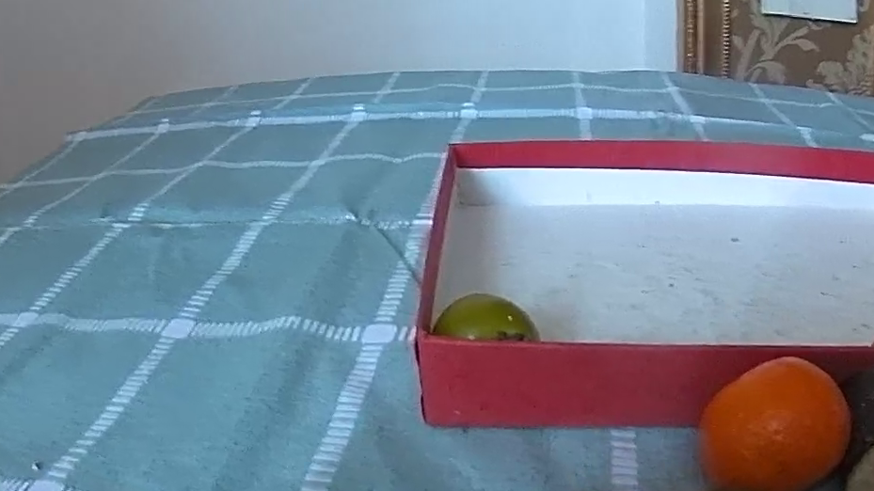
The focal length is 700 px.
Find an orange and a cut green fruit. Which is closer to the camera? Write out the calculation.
Orange: at (777, 429), depth ≈ 15.7 cm
Cut green fruit: at (480, 314), depth ≈ 21.2 cm
Compare the depths: 15.7 < 21.2
Closer: orange
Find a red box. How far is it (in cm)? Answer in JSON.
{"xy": [746, 267], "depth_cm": 28.6}
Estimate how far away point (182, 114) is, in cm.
63.6
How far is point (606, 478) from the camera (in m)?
0.196
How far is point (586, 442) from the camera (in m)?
0.209
